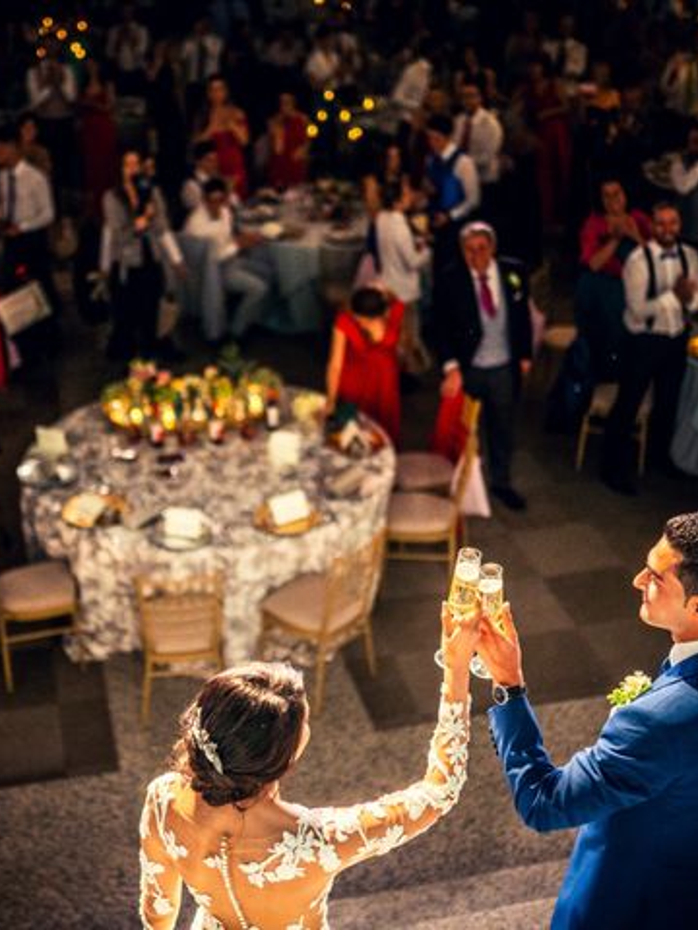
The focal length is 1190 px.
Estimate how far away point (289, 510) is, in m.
5.33
